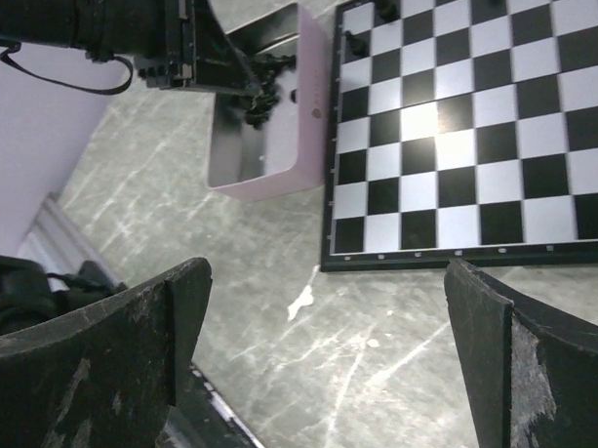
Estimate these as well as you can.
**gripper pushed 700 mm where it points... still short of the black pawn at (357,45)? Return a boolean.**
False

**gripper pushed 83 mm where it points... still short of the board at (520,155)? Return a boolean.**
True

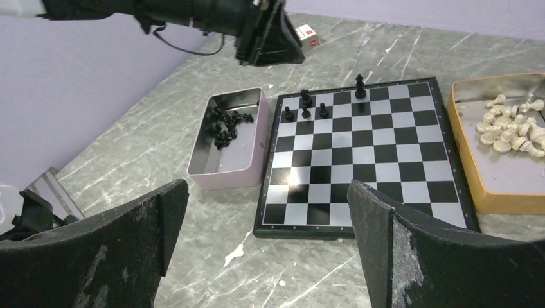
**gripper pushed 280 mm where it points... still short of the tan tray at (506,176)? Return a boolean.**
False

**gripper pushed 500 mm where it points... still short of the black pawn at (324,113)? Return a boolean.**
False

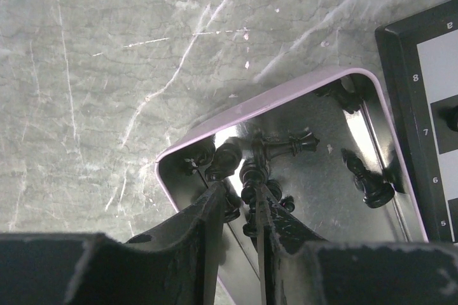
**gripper pushed 23 mm where it points... still short of the board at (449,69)? Return a boolean.**
True

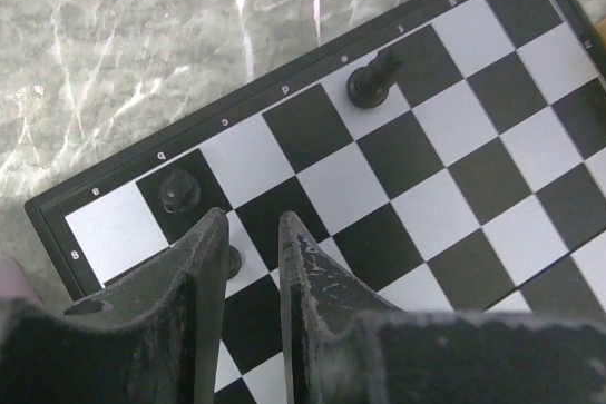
**gripper pushed 120 mm where it points... still short of the board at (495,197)? Return a boolean.**
False

